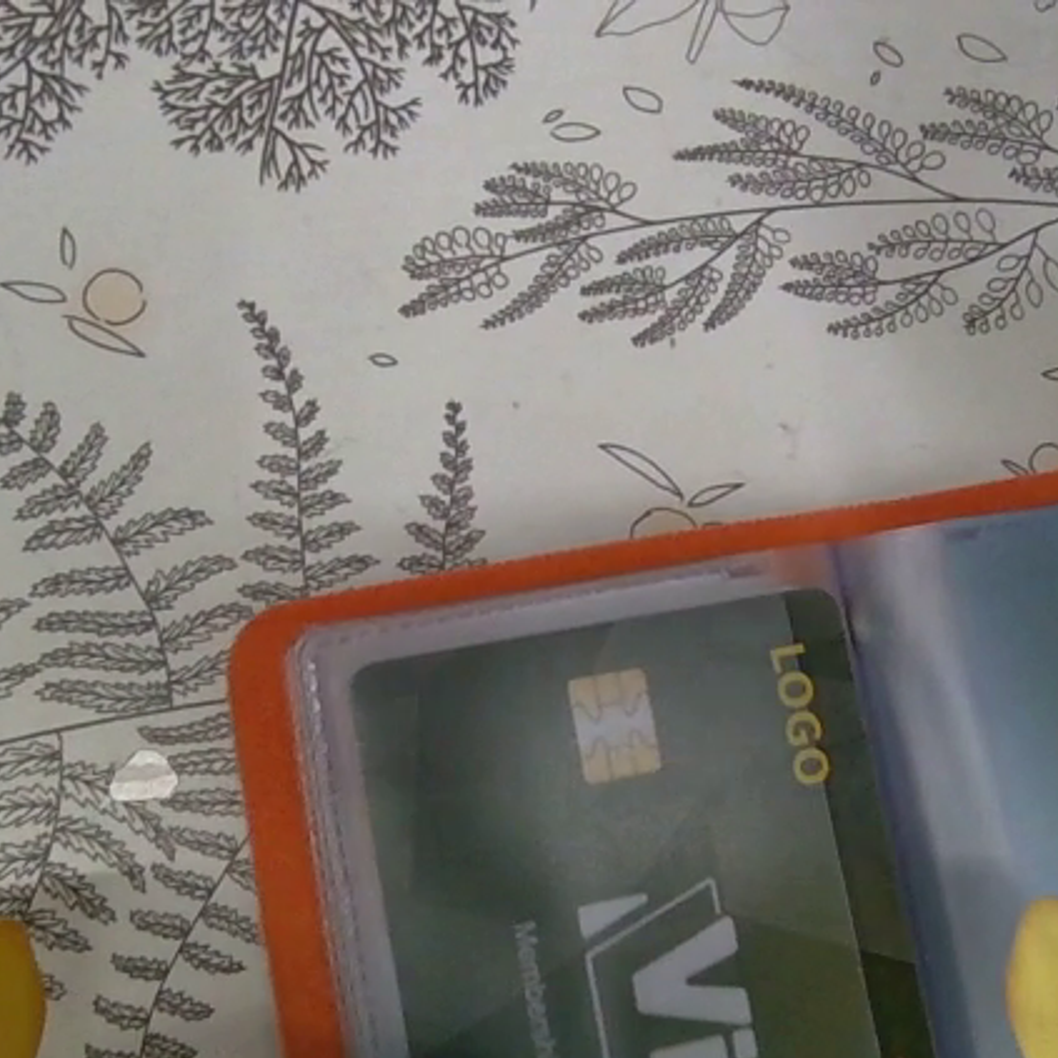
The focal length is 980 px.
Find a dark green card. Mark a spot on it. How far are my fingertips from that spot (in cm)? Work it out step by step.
Where the fingertips would meet: pixel (522, 958), depth ≈ 9.4 cm
Dark green card: pixel (654, 949), depth ≈ 10.4 cm
Ahead = object depth − fingertip depth = 10.4 − 9.4 = 1.0 cm
Right of the fingertips ≈ 1.4 cm
Down from the fingertips ≈ 0.3 cm
Total distance = √(ahead² + right² + down²) = √(1.0² + 1.4² + 0.3²) = 1.7 cm
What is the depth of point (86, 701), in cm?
11.3
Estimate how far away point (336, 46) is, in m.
0.125
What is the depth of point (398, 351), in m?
0.120
